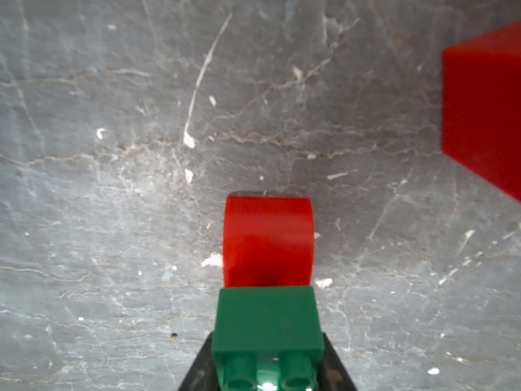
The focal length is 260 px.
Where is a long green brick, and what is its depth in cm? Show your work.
Pixel: (269, 338)
Edges: (213, 356), (322, 356)
Span in the image = 322 - 213 = 109 px
Physical span ~ 3.0 cm
Distance from the camera = focal length * physical span / span in the image = 260 * 3.0 / 109 = 7.2 cm
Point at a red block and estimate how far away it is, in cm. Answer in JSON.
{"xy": [253, 229], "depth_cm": 8.7}
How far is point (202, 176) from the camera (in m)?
0.092
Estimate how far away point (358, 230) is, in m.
0.106
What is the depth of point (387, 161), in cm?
9.1
